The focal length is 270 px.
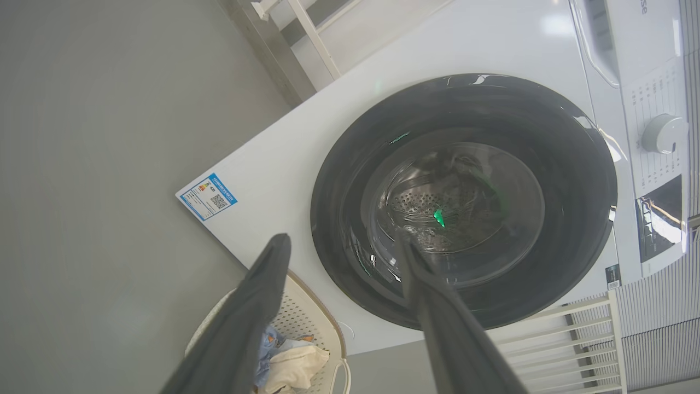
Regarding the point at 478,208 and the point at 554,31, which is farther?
the point at 478,208

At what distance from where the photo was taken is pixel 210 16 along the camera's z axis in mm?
975

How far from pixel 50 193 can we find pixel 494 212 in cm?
72.9

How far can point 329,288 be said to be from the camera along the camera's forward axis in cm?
61.6

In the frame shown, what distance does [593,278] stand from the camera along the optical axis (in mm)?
509

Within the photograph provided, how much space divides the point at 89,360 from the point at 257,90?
944mm

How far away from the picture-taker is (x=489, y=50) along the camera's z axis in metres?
0.343

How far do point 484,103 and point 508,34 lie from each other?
0.088 meters

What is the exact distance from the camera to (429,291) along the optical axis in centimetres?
7.8

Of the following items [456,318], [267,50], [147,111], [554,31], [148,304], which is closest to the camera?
[456,318]

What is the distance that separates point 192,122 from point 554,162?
2.578ft

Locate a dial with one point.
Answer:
(663, 133)

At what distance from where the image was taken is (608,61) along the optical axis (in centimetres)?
33.6

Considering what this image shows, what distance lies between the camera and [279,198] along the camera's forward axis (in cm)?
50.6

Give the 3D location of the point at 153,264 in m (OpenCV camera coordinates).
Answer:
(-0.352, 0.096, 0.479)

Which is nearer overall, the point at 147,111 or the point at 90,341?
the point at 90,341

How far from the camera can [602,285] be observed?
51.5 centimetres

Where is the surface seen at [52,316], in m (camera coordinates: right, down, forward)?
(-0.397, 0.141, 0.339)
